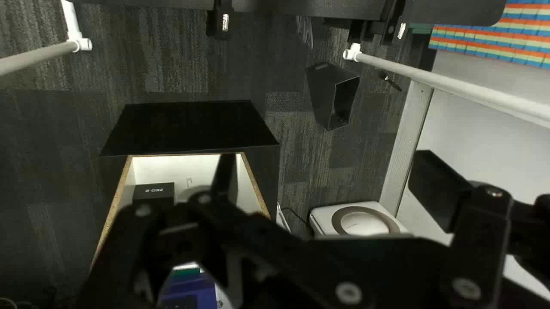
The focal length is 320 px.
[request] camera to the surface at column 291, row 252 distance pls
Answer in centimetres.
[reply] about 7.9 cm
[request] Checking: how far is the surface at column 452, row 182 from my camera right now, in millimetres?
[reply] about 123 mm
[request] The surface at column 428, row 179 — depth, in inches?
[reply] about 5.5 in
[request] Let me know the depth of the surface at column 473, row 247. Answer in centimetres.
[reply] about 8.0 cm
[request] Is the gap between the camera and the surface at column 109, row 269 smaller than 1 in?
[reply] no
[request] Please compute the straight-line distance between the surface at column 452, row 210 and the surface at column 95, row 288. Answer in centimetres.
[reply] about 12.2 cm
